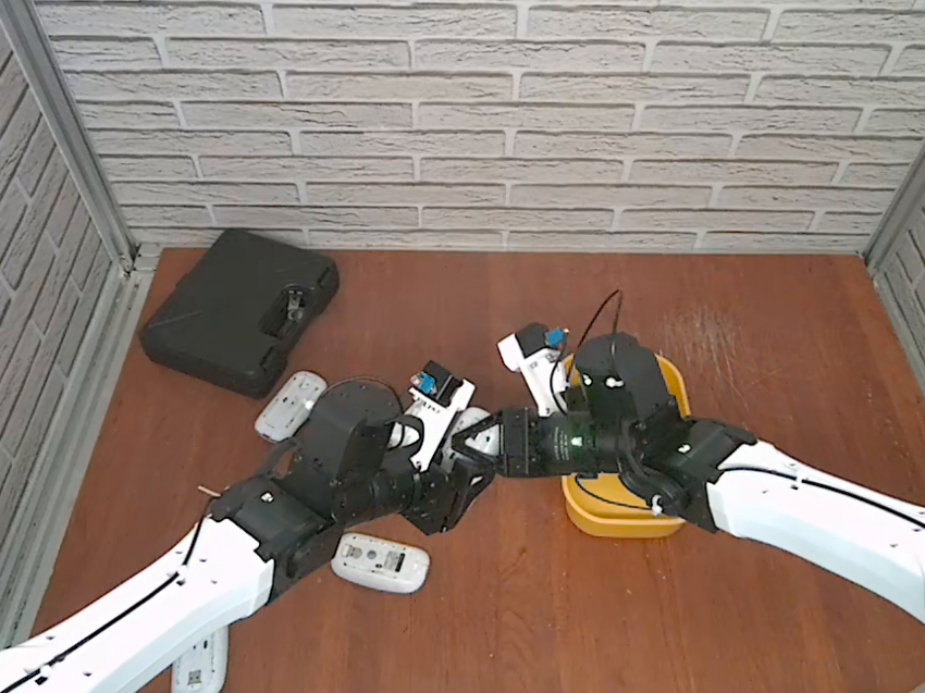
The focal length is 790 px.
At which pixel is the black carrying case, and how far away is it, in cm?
(231, 320), 107.0 cm
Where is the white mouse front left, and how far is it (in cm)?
(201, 678), 81.5 cm
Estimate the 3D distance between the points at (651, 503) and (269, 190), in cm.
78.2
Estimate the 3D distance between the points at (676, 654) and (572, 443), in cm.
31.9
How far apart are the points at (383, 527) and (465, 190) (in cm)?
65.4
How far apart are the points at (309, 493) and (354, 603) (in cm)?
32.7
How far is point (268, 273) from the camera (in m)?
1.133
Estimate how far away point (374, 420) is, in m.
0.611
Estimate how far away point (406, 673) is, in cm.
83.8
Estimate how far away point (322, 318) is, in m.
1.141
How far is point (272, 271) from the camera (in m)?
1.133
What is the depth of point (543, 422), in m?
0.731
